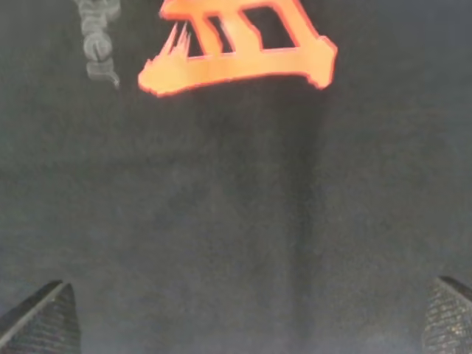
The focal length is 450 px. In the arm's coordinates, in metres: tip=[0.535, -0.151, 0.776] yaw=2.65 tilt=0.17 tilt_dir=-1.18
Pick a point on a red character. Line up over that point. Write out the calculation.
Red character: pixel (236, 51)
Where the gripper would land: (256, 228)
Gap right in the picture ~ -0.008 m
Gap up in the picture ~ 0.060 m
Picture right, in the arm's axes = (cos(yaw), sin(yaw)) = (cos(2.65), sin(2.65)) = (-0.882, 0.472)
Picture up, in the arm's axes = (-sin(yaw), cos(yaw)) = (-0.472, -0.882)
Move = gap right * picture right + gap up * picture up = -0.008 * (-0.882, 0.472) + 0.060 * (-0.472, -0.882) = (-0.021, -0.057) m
Goal = tip + move = (0.535, -0.151) + (-0.021, -0.057) = (0.514, -0.208) m
Length of the move = sqrt((-0.021)**2 + (-0.057)**2) = 0.061 m
Lined up before the move (within 0.02 m)? 0.061 >= 0.02, so no
